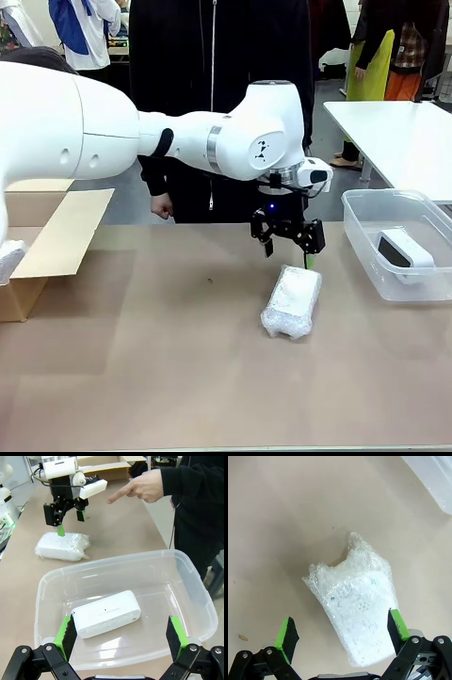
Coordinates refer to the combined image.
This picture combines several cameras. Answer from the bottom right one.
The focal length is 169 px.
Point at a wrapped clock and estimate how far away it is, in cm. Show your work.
Pixel: (357, 600)
Edge pixels: (328, 618), (392, 582)
Apparent size = sqrt((392 - 328)^2 + (618 - 582)^2) = 73 px
Real size: about 7.9 cm
Depth = focal length * real size / apparent size = 169 * 7.9 / 73 = 18.3 cm
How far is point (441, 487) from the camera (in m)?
0.194
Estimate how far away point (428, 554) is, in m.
0.227
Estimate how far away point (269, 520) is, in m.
0.185
